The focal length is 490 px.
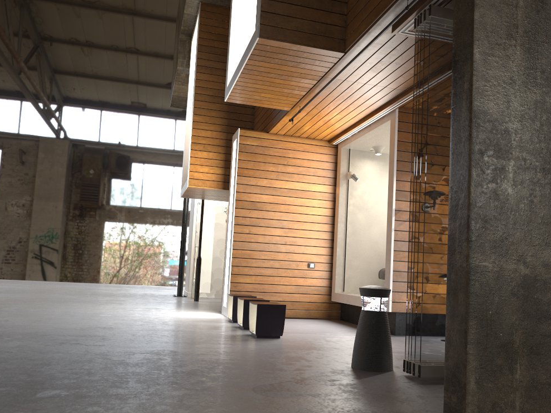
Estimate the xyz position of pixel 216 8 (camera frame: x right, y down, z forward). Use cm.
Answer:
(-113, -376, 958)

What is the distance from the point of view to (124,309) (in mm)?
8171

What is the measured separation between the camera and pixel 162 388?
3.06m

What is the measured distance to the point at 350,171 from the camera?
8.45 meters

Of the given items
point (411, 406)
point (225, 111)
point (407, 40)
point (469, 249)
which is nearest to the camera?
point (469, 249)

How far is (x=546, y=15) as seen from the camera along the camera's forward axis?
224cm

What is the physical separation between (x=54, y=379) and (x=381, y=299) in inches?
99.4

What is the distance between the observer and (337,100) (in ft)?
21.7

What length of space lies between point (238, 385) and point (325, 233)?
532 centimetres

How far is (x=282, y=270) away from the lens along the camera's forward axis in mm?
8126

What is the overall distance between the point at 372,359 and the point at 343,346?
1.34 meters

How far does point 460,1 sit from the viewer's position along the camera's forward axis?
2244mm

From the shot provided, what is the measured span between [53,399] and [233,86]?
14.8 feet

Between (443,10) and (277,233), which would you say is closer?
(443,10)

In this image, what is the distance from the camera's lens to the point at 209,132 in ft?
30.4

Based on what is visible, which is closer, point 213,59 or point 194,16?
point 213,59

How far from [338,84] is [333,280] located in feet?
11.5

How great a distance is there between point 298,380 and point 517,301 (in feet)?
6.16

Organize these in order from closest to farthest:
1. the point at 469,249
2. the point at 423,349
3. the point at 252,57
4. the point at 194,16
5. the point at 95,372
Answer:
the point at 469,249
the point at 95,372
the point at 423,349
the point at 252,57
the point at 194,16

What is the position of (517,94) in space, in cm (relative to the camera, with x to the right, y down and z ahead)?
(105, -48, 215)

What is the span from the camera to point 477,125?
208cm

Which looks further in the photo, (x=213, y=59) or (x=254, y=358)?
(x=213, y=59)

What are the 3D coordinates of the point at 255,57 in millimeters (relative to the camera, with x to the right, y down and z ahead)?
(-213, -1611, 5418)
